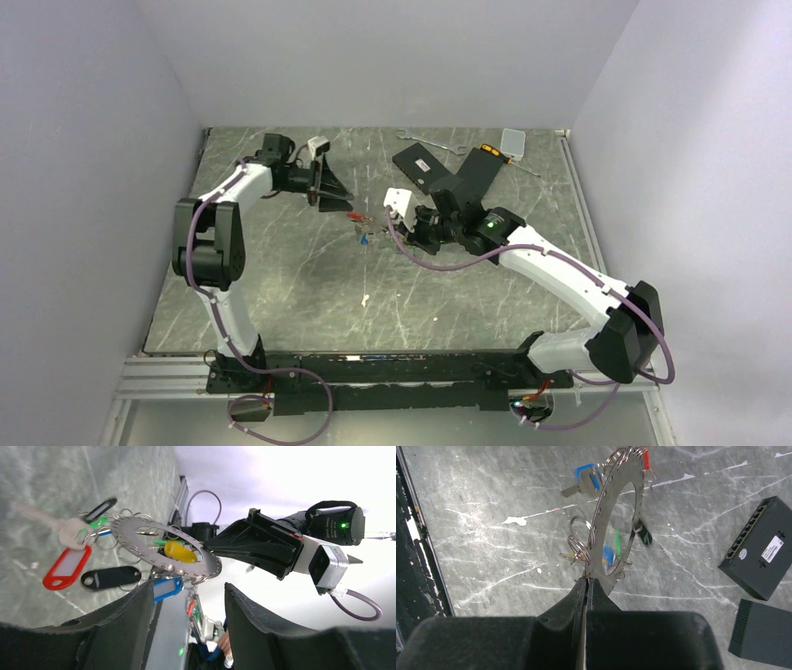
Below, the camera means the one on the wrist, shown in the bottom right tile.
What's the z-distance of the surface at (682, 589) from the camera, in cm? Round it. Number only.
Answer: 35
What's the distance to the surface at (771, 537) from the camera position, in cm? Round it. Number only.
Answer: 35
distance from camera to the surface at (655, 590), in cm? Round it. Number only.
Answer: 34
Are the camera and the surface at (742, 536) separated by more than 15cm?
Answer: yes
